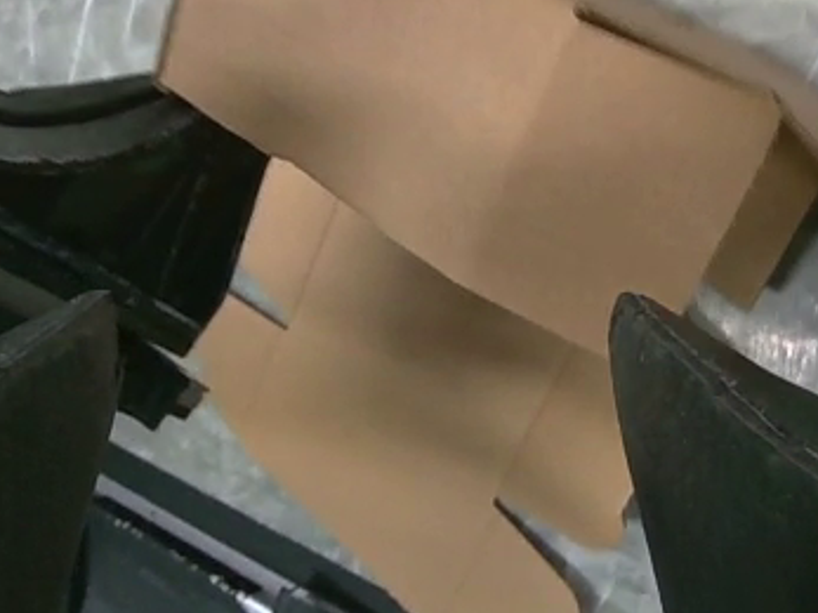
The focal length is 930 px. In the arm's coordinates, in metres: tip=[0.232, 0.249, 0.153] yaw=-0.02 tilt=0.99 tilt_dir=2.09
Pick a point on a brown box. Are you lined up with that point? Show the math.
Brown box: pixel (515, 142)
Spot straight below the gripper: (492, 286)
Error right in the image ≈ 0.005 m
Error up in the image ≈ 0.028 m
Image right, in the arm's axes = (cos(yaw), sin(yaw)) = (cos(-0.02), sin(-0.02)) = (1.000, -0.020)
Image up, in the arm's axes = (-sin(yaw), cos(yaw)) = (0.020, 1.000)
Move = error right × image right + error up × image up = 0.005 × (1.000, -0.020) + 0.028 × (0.020, 1.000) = (0.006, 0.028) m
Goal = tip + move = (0.232, 0.249) + (0.006, 0.028) = (0.238, 0.277) m
Distance to move = √(0.006² + 0.028²) = 0.029 m
Lined up (within 0.02 m)? 0.029 ≥ 0.02, so no
